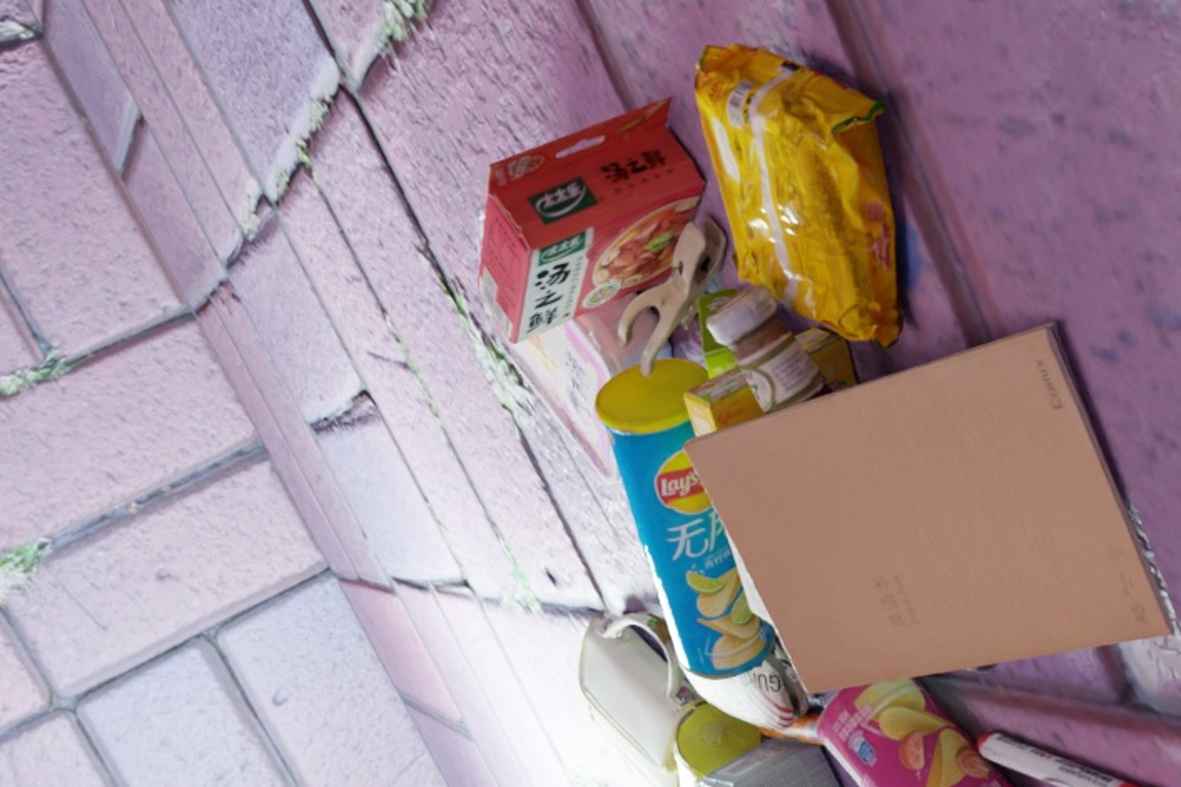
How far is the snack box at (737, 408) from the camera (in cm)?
82.0
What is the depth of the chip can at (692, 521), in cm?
97.3
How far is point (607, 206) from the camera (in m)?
0.83
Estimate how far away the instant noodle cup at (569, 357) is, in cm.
102.4
